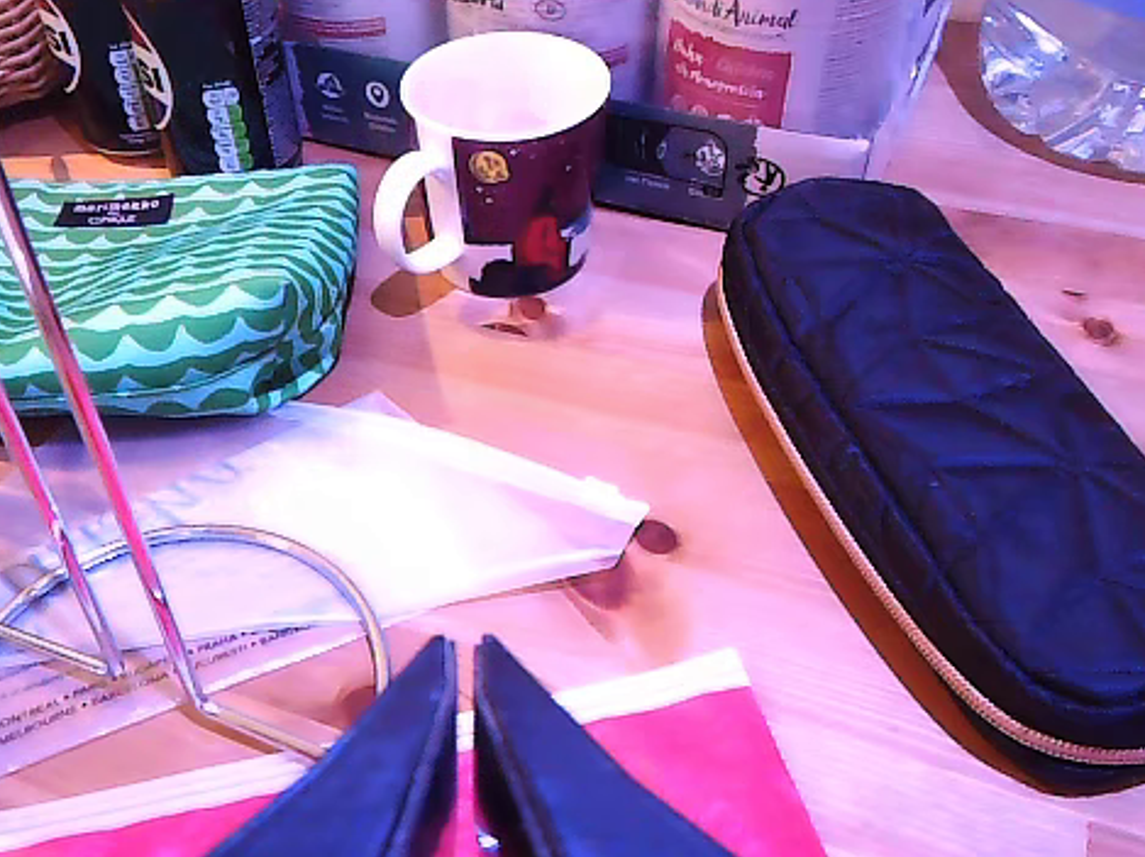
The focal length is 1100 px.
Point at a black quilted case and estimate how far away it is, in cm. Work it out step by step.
Location: (968, 455)
Endpoints: (837, 597), (1084, 386)
Span in pixels = √((1084 − 837)² + (597 − 386)²) = 325 px
Real span ≈ 9.7 cm
Distance from the camera = focal length × real span / span in pixels = 1100 × 9.7 / 325 = 32.8 cm
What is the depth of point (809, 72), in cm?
42.5
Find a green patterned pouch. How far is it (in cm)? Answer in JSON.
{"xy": [89, 289], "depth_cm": 43.2}
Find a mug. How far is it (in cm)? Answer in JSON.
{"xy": [509, 157], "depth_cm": 40.8}
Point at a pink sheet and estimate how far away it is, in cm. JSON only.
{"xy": [738, 789], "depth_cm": 30.3}
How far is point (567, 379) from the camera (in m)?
0.424
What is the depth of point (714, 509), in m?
0.375
